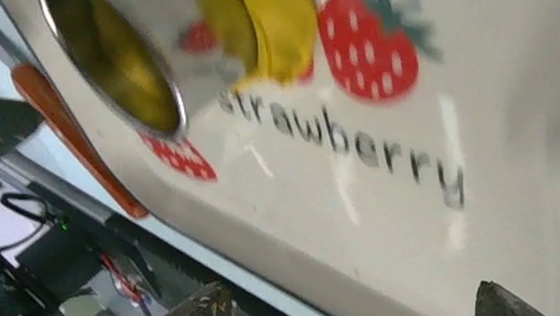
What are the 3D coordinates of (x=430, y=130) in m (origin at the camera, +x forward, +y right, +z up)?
(0.159, 0.041, 0.007)

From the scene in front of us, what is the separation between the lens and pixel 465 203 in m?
0.168

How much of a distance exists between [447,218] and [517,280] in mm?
29

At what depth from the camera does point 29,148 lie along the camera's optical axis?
1.854 feet

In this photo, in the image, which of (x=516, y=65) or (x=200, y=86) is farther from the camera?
(x=200, y=86)

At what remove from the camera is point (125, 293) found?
60.9cm

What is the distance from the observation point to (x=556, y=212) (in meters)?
0.143

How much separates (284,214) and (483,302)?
13.7 cm

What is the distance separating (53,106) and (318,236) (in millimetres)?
204

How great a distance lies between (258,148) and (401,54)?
0.329 ft

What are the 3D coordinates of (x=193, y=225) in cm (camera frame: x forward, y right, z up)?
(33.8, -4.7, -3.8)

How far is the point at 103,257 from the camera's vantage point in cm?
59.0

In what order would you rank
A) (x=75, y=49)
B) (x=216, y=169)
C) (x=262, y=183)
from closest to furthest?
1. (x=75, y=49)
2. (x=262, y=183)
3. (x=216, y=169)

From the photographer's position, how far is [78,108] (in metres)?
0.338

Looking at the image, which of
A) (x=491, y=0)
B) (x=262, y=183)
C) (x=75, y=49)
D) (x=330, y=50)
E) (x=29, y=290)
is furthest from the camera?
(x=29, y=290)

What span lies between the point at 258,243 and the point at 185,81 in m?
0.145

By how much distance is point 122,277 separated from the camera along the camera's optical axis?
23.36 inches

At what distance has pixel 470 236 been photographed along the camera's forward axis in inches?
6.93

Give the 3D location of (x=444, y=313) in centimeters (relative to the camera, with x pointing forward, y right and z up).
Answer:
(21.7, 6.3, -5.9)

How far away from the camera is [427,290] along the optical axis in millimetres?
215

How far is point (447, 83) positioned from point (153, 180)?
0.767 ft

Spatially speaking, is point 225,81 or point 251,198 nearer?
point 225,81

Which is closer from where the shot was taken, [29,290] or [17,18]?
[17,18]
